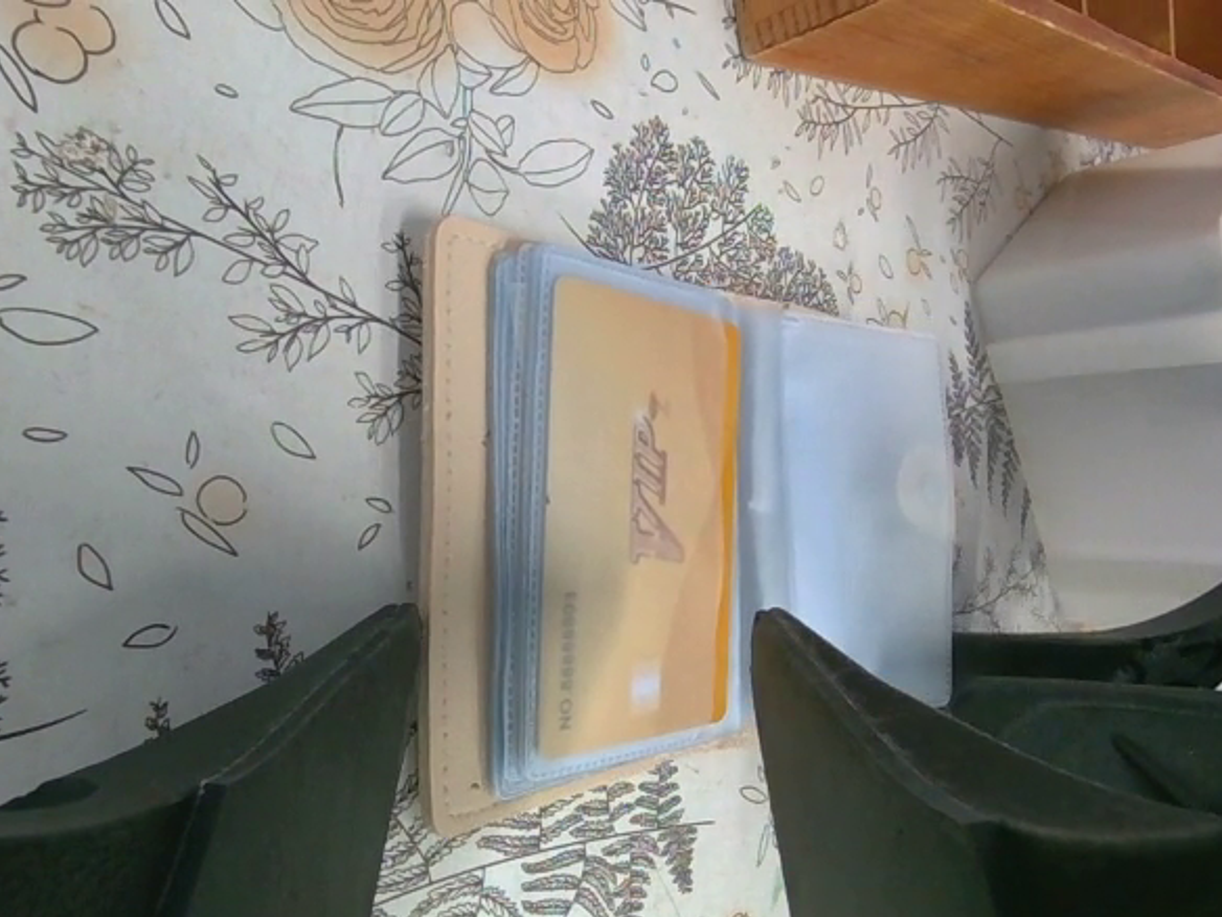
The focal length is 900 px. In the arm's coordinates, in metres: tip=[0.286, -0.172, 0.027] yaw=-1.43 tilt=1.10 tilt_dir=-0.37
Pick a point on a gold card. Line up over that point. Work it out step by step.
Gold card: pixel (647, 356)
Going straight down, the gripper lands at: (540, 619)
Error right in the picture ≈ 0.024 m
Error up in the picture ≈ 0.049 m
Picture right, in the arm's axes = (cos(yaw), sin(yaw)) = (cos(-1.43), sin(-1.43)) = (0.140, -0.990)
Picture up, in the arm's axes = (-sin(yaw), cos(yaw)) = (0.990, 0.140)
Move = error right × picture right + error up × picture up = 0.024 × (0.140, -0.990) + 0.049 × (0.990, 0.140) = (0.052, -0.017) m
New position = tip + move = (0.286, -0.172) + (0.052, -0.017) = (0.338, -0.189) m
Length of the move = √(0.052² + (-0.017)²) = 0.055 m
Lined up to begin with (within 0.02 m)? 0.055 ≥ 0.02, so no
